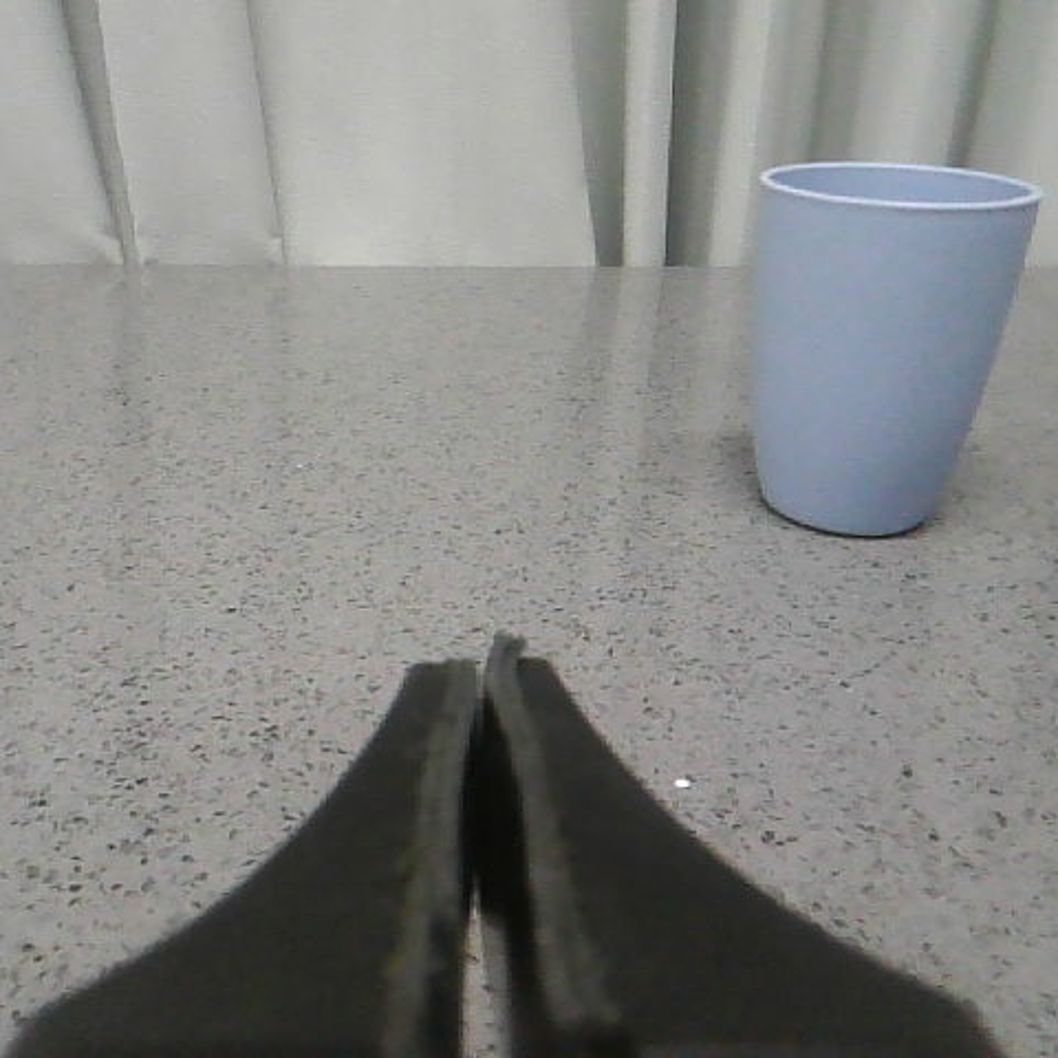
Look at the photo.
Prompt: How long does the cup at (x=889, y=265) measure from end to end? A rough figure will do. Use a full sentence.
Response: Lengthwise, the cup at (x=889, y=265) comes in at around 5 inches.

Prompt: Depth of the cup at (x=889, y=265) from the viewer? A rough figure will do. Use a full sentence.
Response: The depth of the cup at (x=889, y=265) is 12 inches.

